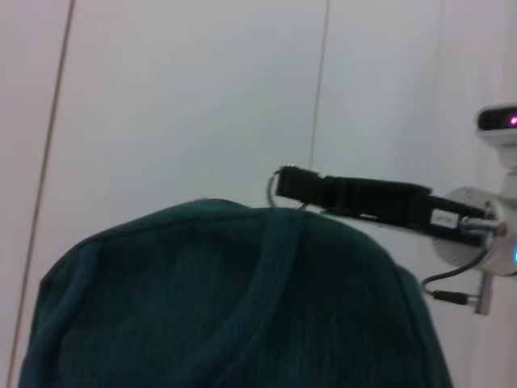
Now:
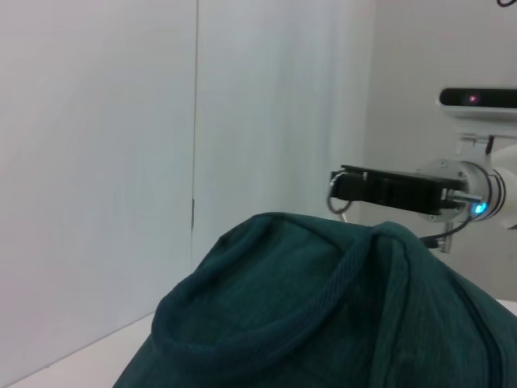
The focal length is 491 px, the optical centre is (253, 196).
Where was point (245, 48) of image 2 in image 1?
[364, 143]
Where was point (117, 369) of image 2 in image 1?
out of view
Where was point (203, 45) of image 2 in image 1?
[315, 133]
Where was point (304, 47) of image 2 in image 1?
[441, 152]
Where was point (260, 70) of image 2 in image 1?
[382, 167]
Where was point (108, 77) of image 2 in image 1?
[211, 146]
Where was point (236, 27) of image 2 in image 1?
[355, 122]
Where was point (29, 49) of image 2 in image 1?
[139, 112]
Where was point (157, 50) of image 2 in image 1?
[263, 130]
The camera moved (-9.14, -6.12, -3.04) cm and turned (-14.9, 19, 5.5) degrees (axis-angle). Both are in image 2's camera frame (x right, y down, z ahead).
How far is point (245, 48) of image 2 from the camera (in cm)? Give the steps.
Same point in image 1: (364, 143)
Lens distortion: small
Without the rotation = (364, 143) rotated by (14.9, -19, -5.5) degrees = (188, 5)
Parallax in x = 188 − 245 = -57 px
Pixels from centre = 188 − 253 = -65 px
Depth = (focal length × move right − pixels from centre × move ahead) ÷ parallax = (491 × (-9.14) − (-65) × (-3.04)) ÷ (-57) = (-4487.74 − 197.6) ÷ (-57) = -4685.34 ÷ (-57) = 82.2 cm
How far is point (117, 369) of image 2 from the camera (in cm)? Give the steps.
Same point in image 1: out of view, so can't triangulate
Estimated depth ≈ 50.7 cm
